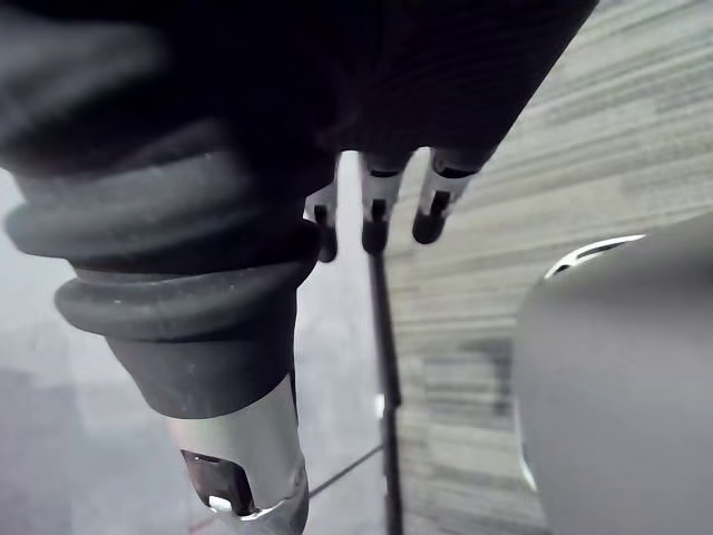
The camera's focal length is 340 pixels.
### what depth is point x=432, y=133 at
The distance from the camera to point x=432, y=133 is 0.078 m.

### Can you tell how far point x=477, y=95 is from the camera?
From the viewpoint of this photo, point x=477, y=95 is 0.068 m away.

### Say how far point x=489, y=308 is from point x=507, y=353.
Measured in 3D, the distance from point x=489, y=308 to point x=507, y=353 is 0.080 m.

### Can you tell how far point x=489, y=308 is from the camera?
In camera coordinates, point x=489, y=308 has a depth of 0.581 m.

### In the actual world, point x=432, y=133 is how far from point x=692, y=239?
distance from point x=432, y=133 to point x=692, y=239 is roughly 0.122 m

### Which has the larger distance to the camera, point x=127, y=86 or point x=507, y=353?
In this photo, of point x=127, y=86 and point x=507, y=353, the more distant one is point x=507, y=353.

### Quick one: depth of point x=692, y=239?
The camera sees point x=692, y=239 at a depth of 0.126 m.

